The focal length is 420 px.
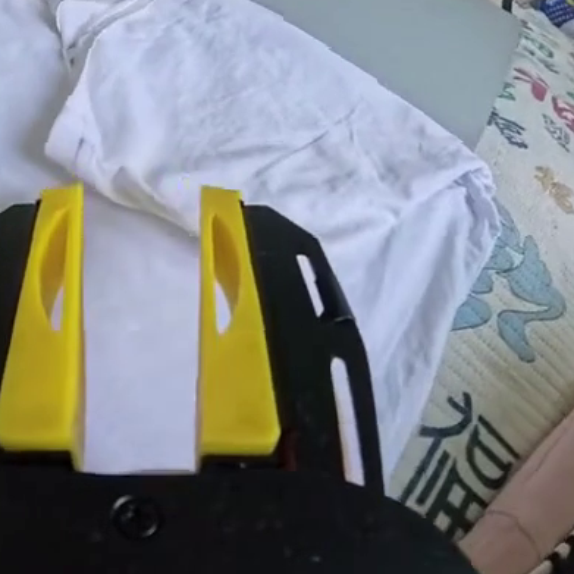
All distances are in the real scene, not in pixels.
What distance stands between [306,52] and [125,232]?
36.3 centimetres

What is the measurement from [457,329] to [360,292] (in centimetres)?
12.7

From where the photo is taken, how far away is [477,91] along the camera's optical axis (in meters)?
0.728

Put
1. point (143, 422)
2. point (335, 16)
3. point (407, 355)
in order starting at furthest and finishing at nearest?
point (335, 16) → point (407, 355) → point (143, 422)

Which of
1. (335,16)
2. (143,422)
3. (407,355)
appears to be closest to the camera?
(143,422)

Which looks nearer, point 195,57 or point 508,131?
point 195,57

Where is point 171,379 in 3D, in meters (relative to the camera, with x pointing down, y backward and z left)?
(0.060, -0.256, 0.070)

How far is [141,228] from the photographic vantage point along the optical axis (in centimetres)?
28.9

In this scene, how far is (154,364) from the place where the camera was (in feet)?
0.839

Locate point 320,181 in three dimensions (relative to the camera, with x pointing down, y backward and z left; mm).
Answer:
(-93, -376, -33)

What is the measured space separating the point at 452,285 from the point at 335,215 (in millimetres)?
137

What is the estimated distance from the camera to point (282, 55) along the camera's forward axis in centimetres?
46.7

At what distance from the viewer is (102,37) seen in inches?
14.21

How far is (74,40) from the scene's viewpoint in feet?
1.144

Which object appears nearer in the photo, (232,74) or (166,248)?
(166,248)

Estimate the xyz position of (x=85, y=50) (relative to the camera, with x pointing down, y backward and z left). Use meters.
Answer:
(-0.241, -0.341, 0.194)

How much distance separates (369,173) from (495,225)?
0.175 metres

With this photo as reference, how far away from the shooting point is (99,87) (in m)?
0.326

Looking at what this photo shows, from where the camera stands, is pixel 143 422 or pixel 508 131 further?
pixel 508 131

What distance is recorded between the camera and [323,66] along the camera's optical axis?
1.587 ft

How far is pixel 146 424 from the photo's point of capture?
0.780 ft

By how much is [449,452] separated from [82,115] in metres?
0.418

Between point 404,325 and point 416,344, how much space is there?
0.019m
